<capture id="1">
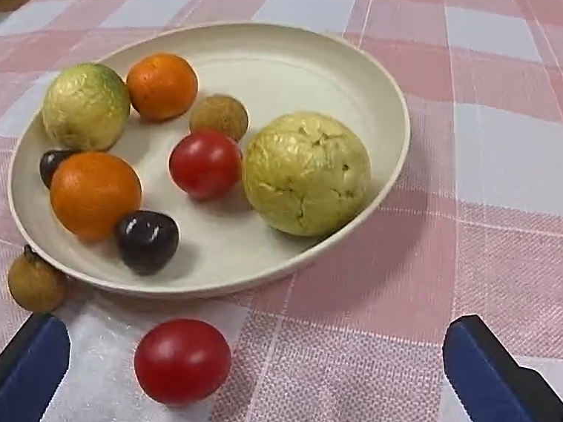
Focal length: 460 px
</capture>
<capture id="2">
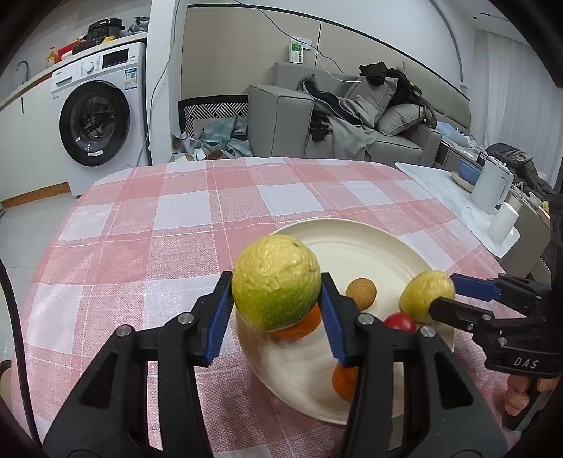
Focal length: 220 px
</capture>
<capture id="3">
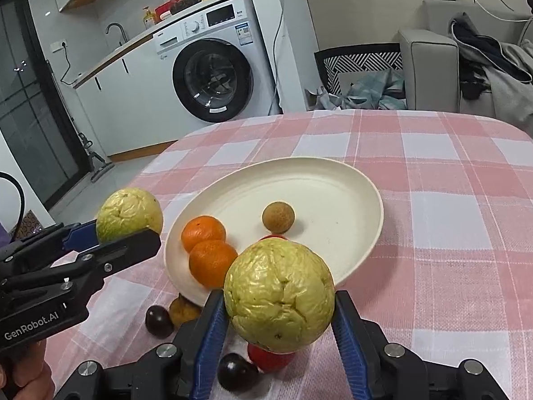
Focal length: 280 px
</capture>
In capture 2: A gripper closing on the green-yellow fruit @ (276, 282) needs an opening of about 2 inches.
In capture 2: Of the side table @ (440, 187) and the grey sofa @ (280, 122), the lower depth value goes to the side table.
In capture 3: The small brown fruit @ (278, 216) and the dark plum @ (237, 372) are 6 inches apart.
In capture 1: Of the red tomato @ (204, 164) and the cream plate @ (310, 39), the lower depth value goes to the red tomato.
